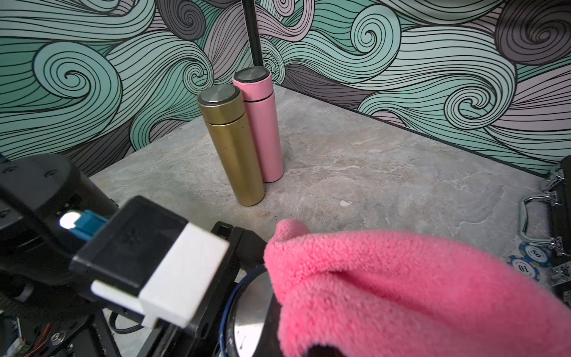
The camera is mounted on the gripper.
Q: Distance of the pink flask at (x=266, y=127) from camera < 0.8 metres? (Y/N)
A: Y
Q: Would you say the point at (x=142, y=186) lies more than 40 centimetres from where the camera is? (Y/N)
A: Y
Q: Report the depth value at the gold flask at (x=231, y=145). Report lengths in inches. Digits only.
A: 12.7
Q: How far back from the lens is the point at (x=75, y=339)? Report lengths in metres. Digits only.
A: 0.295
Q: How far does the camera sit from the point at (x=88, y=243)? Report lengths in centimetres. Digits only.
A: 6.9
